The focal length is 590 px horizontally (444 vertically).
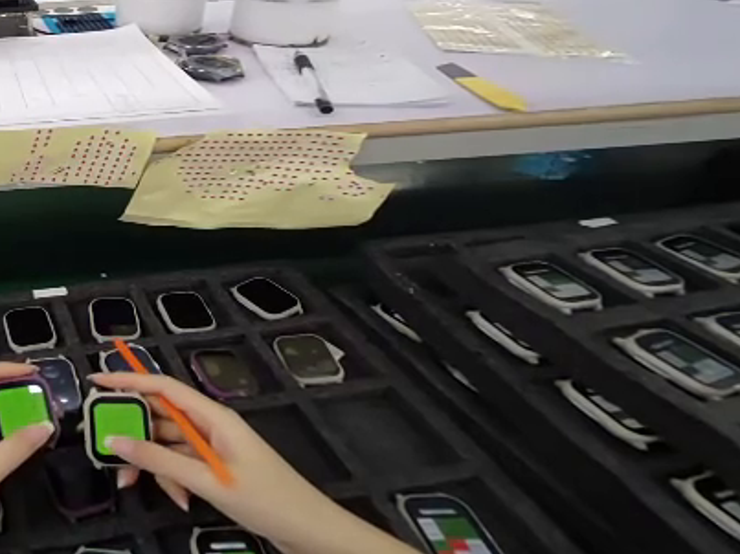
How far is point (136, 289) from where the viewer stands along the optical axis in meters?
0.525

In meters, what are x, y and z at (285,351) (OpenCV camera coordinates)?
(-0.056, 0.079, 0.530)

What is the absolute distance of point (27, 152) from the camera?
322 millimetres

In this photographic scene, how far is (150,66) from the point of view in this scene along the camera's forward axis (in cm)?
43.8

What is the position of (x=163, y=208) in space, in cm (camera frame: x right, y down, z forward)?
(-12.1, -5.1, 43.2)

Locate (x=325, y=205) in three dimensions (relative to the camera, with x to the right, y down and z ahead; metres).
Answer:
(-0.019, -0.063, 0.499)

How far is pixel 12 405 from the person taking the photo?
342mm

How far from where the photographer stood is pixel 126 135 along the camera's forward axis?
35.2 cm

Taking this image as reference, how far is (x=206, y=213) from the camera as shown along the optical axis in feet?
1.509

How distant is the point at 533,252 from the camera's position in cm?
59.7

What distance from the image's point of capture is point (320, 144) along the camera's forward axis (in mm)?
433

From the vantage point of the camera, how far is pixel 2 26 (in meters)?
0.512
